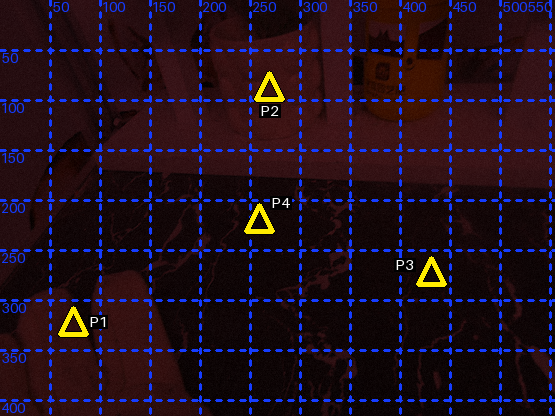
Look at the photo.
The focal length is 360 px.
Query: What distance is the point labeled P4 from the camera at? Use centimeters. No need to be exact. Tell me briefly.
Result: It's about 28cm away.
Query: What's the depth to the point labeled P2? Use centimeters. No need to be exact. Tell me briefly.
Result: 30cm from the camera.
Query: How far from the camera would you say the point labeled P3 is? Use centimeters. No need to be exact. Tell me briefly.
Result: The point labeled P3 sits about 21cm away.
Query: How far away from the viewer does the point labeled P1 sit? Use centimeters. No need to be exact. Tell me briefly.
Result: It's roughly 21cm from the lens.
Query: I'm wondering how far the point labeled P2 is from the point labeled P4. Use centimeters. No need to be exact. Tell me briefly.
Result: Approximately 10cm.
